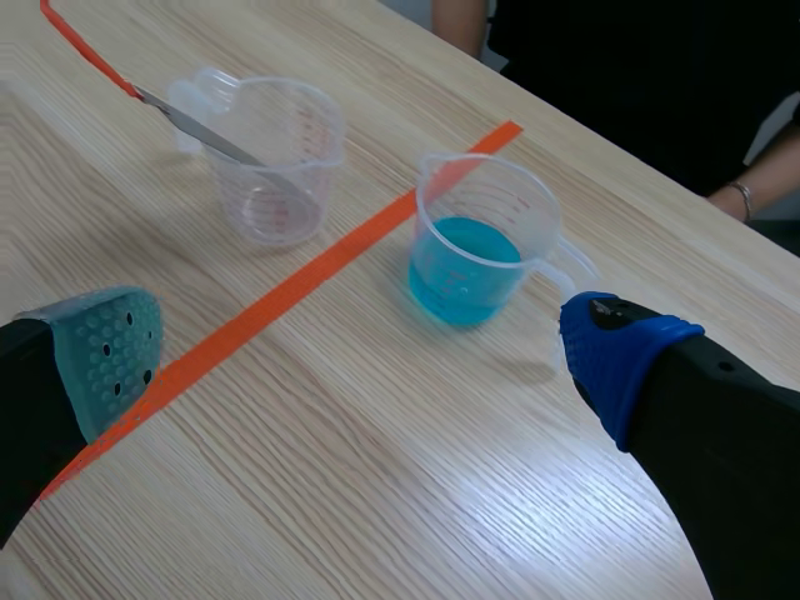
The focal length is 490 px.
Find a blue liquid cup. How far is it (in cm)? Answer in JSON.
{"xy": [488, 231], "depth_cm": 36.1}
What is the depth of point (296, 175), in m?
0.298
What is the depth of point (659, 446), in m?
0.085
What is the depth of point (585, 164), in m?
0.483
